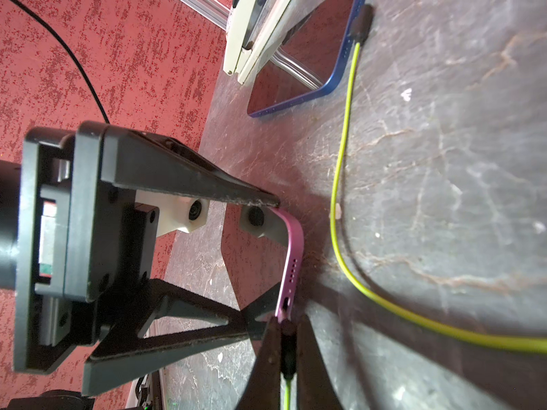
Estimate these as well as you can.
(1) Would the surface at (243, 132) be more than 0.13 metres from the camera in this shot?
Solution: yes
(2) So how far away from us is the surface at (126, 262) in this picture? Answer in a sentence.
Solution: The camera is 0.140 metres from the surface at (126, 262).
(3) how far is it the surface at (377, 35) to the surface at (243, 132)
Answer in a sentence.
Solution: I'd say 0.195 metres.
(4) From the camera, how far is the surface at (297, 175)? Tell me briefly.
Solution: Approximately 0.162 metres.
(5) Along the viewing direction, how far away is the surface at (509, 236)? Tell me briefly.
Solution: Roughly 0.060 metres from the viewpoint.
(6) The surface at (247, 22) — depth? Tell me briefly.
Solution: Roughly 0.286 metres.
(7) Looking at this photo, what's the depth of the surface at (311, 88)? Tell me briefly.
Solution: Roughly 0.159 metres from the viewpoint.
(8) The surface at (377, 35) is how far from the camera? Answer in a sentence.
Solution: I'd estimate 0.124 metres.
